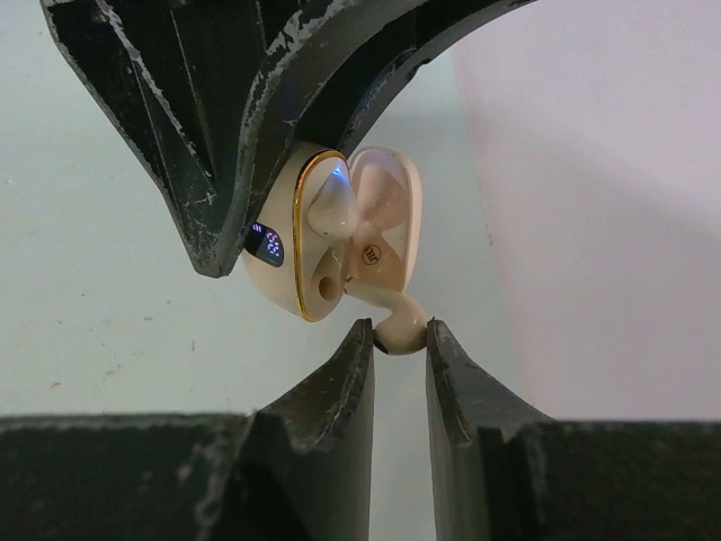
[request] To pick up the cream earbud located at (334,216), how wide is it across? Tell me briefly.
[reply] Best guess: 1.3 cm.
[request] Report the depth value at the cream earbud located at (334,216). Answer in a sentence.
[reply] The depth is 12.7 cm.
